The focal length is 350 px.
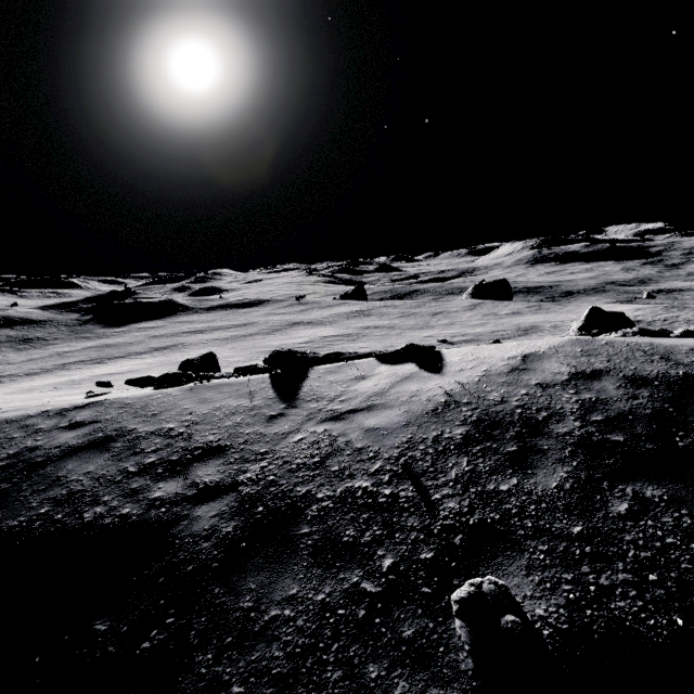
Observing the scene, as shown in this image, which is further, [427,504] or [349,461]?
[349,461]

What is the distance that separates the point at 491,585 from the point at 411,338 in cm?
5051

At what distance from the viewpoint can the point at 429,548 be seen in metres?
3.31

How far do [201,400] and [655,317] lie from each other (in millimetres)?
63621

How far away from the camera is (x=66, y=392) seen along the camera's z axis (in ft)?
94.9

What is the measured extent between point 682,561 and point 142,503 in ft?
18.7

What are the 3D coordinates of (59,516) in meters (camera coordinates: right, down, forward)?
(-3.75, 2.21, 4.52)

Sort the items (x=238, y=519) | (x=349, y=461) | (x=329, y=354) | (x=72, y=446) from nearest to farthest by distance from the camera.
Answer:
(x=238, y=519) < (x=349, y=461) < (x=72, y=446) < (x=329, y=354)

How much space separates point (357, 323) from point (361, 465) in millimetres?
68848

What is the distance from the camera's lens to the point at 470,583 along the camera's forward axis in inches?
109

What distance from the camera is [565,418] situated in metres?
4.70

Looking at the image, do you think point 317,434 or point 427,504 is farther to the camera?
point 317,434

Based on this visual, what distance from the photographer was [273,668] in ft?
8.80

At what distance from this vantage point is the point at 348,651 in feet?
8.79

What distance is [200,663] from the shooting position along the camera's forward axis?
283 cm

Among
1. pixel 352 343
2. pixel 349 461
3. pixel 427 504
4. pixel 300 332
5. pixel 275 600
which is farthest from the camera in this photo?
pixel 300 332

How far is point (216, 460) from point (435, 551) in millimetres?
3505

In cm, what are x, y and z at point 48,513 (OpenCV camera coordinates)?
(-395, 220, 459)

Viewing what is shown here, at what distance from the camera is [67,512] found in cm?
457

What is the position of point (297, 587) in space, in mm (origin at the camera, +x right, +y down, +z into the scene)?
(-455, 2217, 3203)

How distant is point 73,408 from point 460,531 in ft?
27.0

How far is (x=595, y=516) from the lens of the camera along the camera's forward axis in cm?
332

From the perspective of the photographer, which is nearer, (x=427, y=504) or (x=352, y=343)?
(x=427, y=504)
